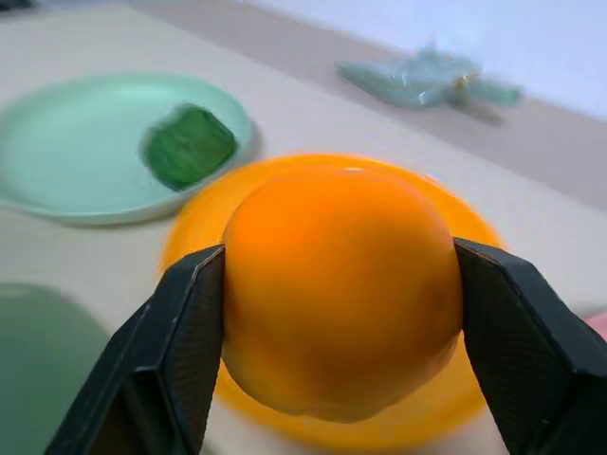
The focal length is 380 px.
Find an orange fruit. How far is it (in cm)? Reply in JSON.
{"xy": [342, 303], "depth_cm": 7.5}
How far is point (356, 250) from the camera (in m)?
0.08
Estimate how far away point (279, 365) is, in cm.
8.0
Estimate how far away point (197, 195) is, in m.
0.25
